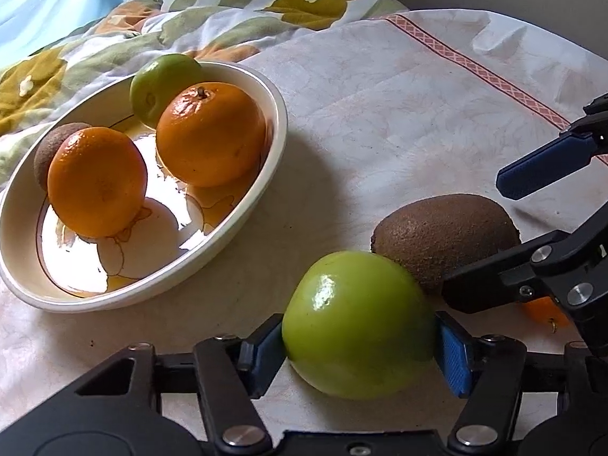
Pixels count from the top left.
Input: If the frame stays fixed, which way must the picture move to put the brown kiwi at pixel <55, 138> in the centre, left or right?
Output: right
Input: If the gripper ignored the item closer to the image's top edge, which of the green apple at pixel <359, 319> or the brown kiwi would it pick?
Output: the green apple
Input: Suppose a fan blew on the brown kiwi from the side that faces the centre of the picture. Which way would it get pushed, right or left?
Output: left
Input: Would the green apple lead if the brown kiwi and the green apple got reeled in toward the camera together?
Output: yes
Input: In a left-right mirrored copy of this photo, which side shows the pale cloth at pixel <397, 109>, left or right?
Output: left
